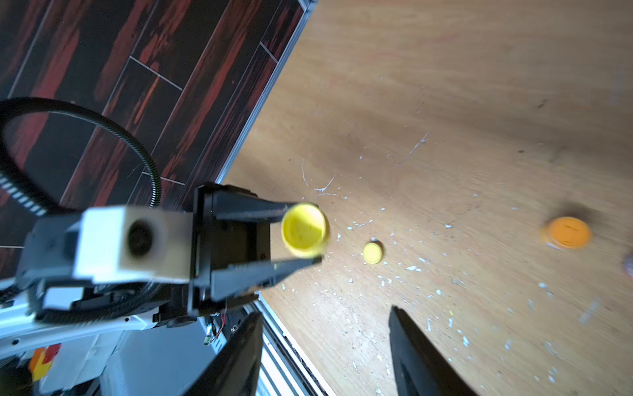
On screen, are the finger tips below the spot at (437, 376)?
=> no
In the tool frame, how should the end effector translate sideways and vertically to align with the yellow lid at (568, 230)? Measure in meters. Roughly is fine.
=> right: 0.27 meters and down: 0.05 meters
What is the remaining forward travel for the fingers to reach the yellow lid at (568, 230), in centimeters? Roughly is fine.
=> 14 centimeters
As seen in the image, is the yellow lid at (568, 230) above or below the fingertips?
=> above
